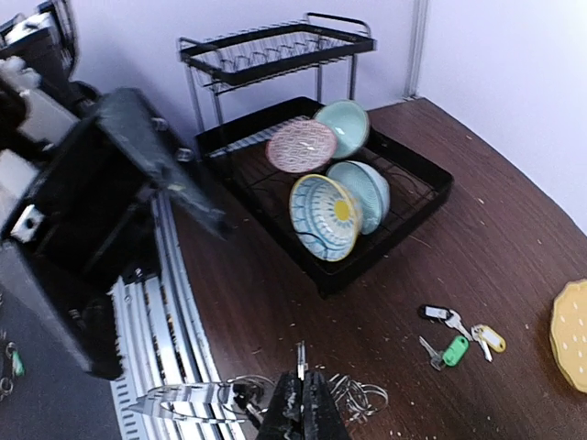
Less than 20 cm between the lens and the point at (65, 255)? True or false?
True.
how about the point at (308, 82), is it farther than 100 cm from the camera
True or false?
False.
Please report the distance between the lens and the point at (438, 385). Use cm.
Approximately 32.4 cm.
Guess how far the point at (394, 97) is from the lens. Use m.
Approximately 0.816 m.
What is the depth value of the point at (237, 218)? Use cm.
Approximately 52.4 cm.
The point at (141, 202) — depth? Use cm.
Approximately 14.6 cm.
